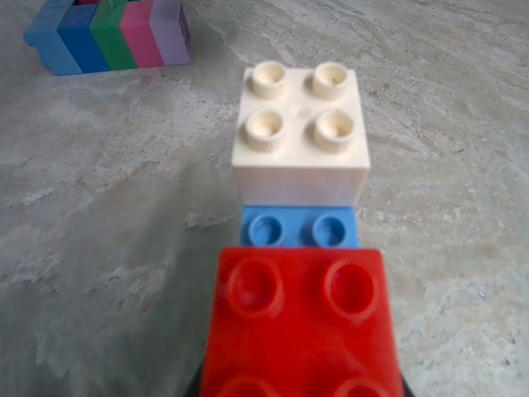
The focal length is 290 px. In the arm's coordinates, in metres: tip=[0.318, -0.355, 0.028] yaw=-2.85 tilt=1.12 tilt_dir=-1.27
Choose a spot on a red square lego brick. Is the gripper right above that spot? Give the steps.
Red square lego brick: at (328, 373)
Where the gripper would land: (295, 335)
Gap right in the image ≈ 0.006 m
Gap up in the image ≈ -0.015 m
Image right, in the arm's axes = (cos(yaw), sin(yaw)) = (cos(-2.85), sin(-2.85)) = (-0.958, -0.287)
Image up, in the arm's axes = (-sin(yaw), cos(yaw)) = (0.287, -0.958)
Move = gap right × image right + gap up × image up = 0.006 × (-0.958, -0.287) + (-0.015) × (0.287, -0.958) = (-0.010, 0.013) m
Goal = tip + move = (0.318, -0.355) + (-0.010, 0.013) = (0.308, -0.342) m
Distance to move = √((-0.010)² + 0.013²) = 0.016 m
Lined up (within 0.02 m)? 0.016 < 0.02, so yes
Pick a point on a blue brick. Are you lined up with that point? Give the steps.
Blue brick: at (73, 29)
Where the gripper would land: (295, 335)
Gap right in the image ≈ -0.146 m
Gap up in the image ≈ 0.163 m
Image right, in the arm's axes = (cos(yaw), sin(yaw)) = (cos(-2.85), sin(-2.85)) = (-0.958, -0.287)
Image up, in the arm's axes = (-sin(yaw), cos(yaw)) = (0.287, -0.958)
Move = gap right × image right + gap up × image up = -0.146 × (-0.958, -0.287) + 0.163 × (0.287, -0.958) = (0.187, -0.114) m
Goal = tip + move = (0.318, -0.355) + (0.187, -0.114) = (0.505, -0.469) m
Distance to move = √(0.187² + (-0.114)²) = 0.219 m
Lined up (within 0.02 m)? 0.219 ≥ 0.02, so no
